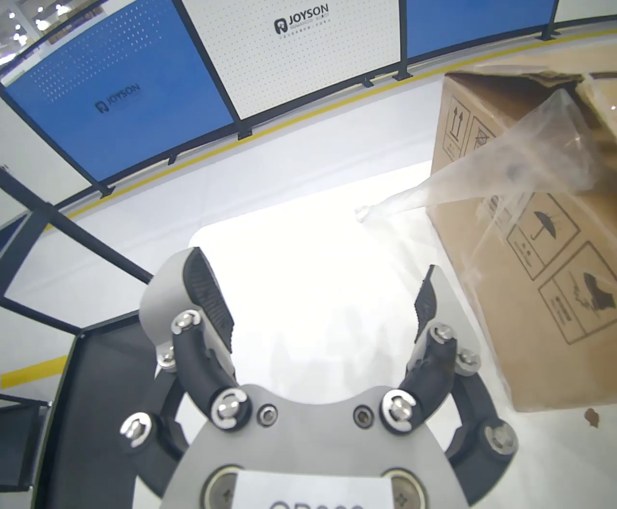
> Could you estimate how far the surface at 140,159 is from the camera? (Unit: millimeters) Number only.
1913
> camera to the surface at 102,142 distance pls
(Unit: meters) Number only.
1.716
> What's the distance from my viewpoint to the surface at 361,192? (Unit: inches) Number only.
14.1
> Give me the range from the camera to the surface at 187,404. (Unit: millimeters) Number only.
248
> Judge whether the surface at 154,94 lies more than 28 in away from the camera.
Yep
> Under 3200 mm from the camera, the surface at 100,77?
Yep
